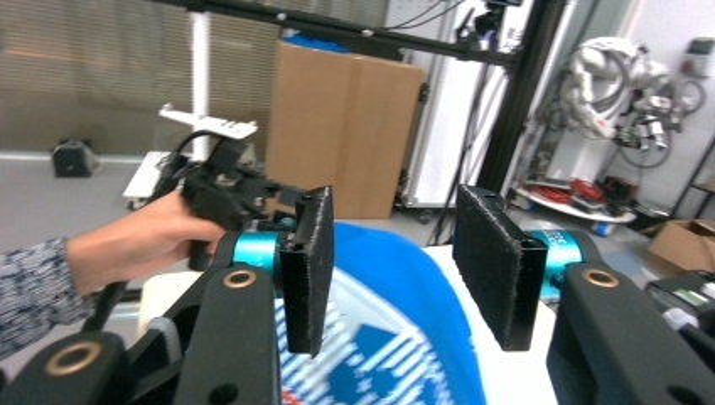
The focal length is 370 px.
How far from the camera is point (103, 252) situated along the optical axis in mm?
313

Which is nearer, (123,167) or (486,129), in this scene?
(486,129)

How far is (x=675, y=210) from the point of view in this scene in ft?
8.769

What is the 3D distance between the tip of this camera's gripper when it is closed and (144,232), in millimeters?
293

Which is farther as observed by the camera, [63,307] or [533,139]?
[533,139]

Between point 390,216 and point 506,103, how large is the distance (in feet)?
3.544

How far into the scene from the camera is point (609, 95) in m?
2.579

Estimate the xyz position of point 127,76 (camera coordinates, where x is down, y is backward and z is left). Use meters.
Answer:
(-0.702, -2.044, 1.295)

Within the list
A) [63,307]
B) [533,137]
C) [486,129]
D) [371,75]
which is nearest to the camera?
[63,307]

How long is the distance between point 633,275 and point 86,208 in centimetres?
297.1

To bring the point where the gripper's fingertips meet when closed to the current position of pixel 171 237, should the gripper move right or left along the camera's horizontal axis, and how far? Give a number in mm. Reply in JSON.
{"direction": "left", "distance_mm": 179}

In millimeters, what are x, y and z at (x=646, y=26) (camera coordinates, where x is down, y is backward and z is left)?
(-1467, -3040, -2412)

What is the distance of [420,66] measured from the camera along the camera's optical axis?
202.1 cm

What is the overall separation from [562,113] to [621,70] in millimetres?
453

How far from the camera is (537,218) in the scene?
2.690 meters

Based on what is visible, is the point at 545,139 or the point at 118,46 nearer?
the point at 118,46

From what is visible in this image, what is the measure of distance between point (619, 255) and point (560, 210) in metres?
0.463

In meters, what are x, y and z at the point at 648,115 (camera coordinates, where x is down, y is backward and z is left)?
(-0.607, -2.560, -2.045)

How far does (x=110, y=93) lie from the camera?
2056mm

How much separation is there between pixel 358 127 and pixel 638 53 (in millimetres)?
2178

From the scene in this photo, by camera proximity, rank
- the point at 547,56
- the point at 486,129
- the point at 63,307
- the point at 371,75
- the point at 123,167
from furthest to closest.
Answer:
1. the point at 123,167
2. the point at 371,75
3. the point at 486,129
4. the point at 547,56
5. the point at 63,307

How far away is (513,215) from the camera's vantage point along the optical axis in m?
2.700

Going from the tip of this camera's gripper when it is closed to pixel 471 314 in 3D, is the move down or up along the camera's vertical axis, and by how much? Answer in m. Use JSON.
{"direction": "down", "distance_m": 0.158}

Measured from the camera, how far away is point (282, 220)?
0.344 m

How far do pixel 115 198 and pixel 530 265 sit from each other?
7.231 ft

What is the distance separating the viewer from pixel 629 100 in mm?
2691

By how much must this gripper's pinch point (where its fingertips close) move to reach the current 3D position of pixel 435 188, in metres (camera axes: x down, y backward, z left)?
(-0.087, -2.048, -0.450)
